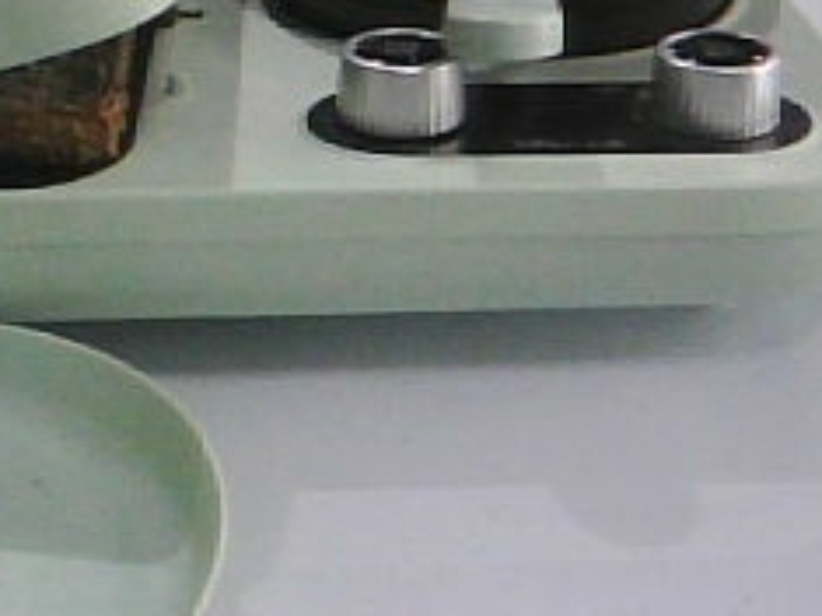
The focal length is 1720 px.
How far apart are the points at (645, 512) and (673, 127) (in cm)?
10.5
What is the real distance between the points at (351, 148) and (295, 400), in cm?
6.8
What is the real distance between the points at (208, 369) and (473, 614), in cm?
12.3
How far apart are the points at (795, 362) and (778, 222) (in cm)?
5.6
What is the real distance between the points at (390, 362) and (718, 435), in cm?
9.1
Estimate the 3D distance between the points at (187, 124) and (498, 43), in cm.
9.9
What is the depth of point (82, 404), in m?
0.419
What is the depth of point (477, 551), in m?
0.390
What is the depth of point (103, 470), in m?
0.406
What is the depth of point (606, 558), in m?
0.387
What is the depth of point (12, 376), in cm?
42.9
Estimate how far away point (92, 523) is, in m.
0.387
